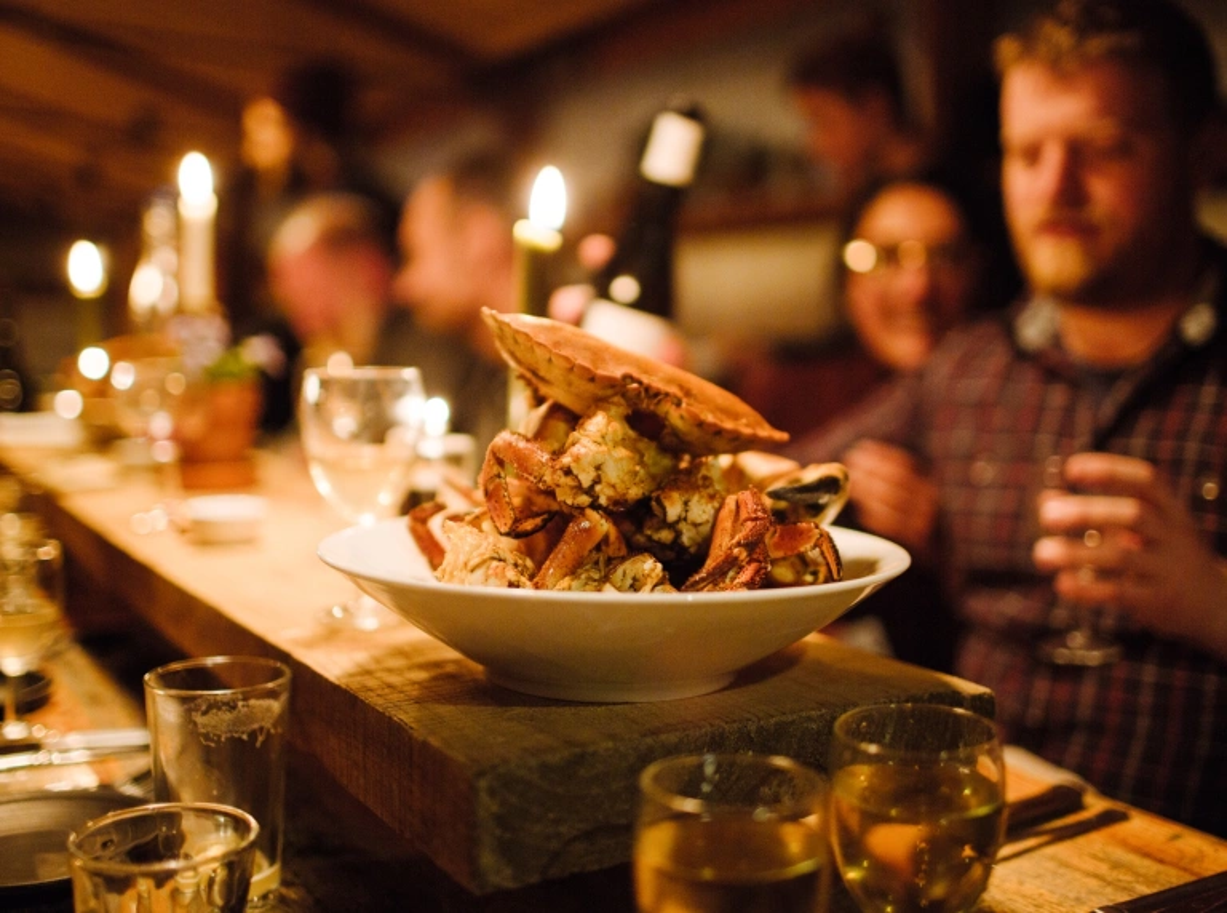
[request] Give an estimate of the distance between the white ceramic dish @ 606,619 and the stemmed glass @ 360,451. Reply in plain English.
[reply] Between the white ceramic dish @ 606,619 and the stemmed glass @ 360,451, the distance is 34.3 cm.
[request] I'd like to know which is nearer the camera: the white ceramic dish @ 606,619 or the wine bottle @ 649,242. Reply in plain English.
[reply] Of the white ceramic dish @ 606,619 and the wine bottle @ 649,242, the one in front from the camera's view is the white ceramic dish.
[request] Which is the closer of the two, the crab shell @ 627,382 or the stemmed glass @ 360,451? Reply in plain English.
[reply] Comparing the crab shell @ 627,382 and the stemmed glass @ 360,451, the smaller distance from the camera belongs to the crab shell.
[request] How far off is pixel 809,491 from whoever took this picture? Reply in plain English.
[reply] The distance between the camera and pixel 809,491 comes out to 70.6 cm.
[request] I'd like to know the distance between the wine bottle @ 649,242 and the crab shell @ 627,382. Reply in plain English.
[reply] The distance of the wine bottle @ 649,242 from the crab shell @ 627,382 is about 85.2 cm.
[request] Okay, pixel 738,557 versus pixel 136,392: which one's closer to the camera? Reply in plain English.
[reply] The nearer to the camera, of pixel 738,557 and pixel 136,392, is pixel 738,557.
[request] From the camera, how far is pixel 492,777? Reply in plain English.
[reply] Relative to the camera, pixel 492,777 sits at a depth of 58.2 cm.
